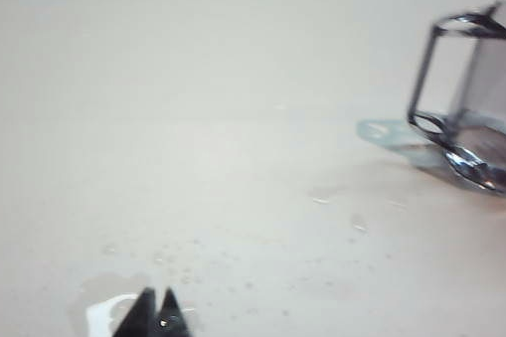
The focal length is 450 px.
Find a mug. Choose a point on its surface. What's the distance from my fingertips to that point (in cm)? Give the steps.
Where the fingertips would meet: pixel (158, 307), depth ~ 9.5 cm
Mug: pixel (467, 110), depth ~ 28.4 cm
Ahead = object depth - fingertip depth = 28.4 - 9.5 = 18.9 cm
Right of the fingertips ~ 17.5 cm
Down from the fingertips ~ -4.8 cm
Total distance = sqrt(ahead**2 + right**2 + down**2) = sqrt(18.9**2 + 17.5**2 + (-4.8)**2) = 26.2 cm
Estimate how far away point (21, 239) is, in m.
0.247
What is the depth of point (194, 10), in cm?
49.7
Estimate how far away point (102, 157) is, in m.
0.302
